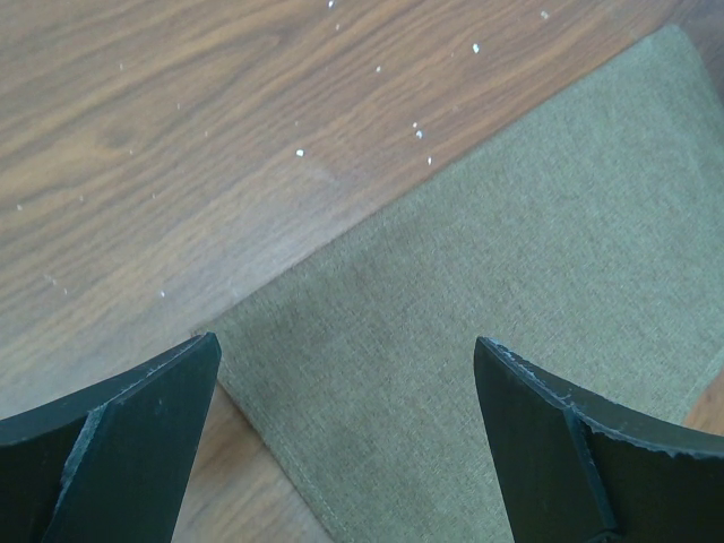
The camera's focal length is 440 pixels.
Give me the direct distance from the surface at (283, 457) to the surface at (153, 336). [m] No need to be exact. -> 0.09 m.
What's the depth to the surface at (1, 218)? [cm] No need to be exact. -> 21 cm.
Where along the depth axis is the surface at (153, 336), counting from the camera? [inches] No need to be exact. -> 8 in.
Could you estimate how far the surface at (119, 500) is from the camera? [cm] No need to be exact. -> 9 cm.
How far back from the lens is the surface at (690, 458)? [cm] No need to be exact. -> 5 cm.
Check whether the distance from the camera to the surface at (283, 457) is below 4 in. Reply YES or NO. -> NO.
